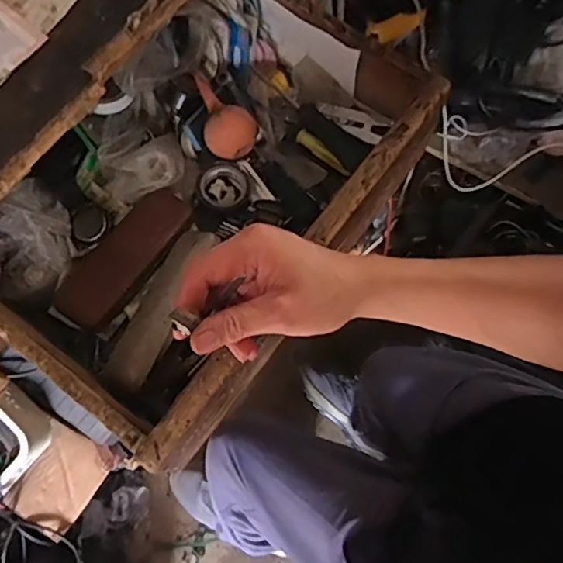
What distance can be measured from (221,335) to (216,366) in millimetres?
62

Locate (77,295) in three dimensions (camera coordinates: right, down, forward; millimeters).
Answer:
(-181, 13, 504)

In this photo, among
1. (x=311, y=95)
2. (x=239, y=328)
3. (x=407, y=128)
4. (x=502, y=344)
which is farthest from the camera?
(x=311, y=95)

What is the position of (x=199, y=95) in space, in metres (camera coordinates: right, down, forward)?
(-0.082, -0.186, 0.571)

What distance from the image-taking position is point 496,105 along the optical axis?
0.75 meters

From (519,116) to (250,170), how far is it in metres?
0.40

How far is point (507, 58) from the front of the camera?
77.0 cm

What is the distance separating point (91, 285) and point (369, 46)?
0.32 m

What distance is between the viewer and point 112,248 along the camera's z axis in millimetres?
526

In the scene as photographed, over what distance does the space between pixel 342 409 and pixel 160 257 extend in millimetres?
604

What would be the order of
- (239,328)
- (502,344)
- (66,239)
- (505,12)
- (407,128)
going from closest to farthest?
(239,328), (502,344), (407,128), (66,239), (505,12)

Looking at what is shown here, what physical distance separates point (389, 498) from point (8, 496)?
24.53 inches

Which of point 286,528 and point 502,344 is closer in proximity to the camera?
point 502,344

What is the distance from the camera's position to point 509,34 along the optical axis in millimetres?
758

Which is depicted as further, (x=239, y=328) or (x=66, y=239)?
(x=66, y=239)

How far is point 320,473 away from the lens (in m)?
0.63

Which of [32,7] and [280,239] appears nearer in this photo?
[280,239]

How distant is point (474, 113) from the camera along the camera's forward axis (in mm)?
773

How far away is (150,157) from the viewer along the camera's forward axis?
1.783ft

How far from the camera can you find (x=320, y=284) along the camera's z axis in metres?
0.38

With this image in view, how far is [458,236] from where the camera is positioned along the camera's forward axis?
1061mm

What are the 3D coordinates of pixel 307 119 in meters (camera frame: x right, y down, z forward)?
(0.026, -0.161, 0.564)

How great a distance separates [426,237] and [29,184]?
75.1 centimetres
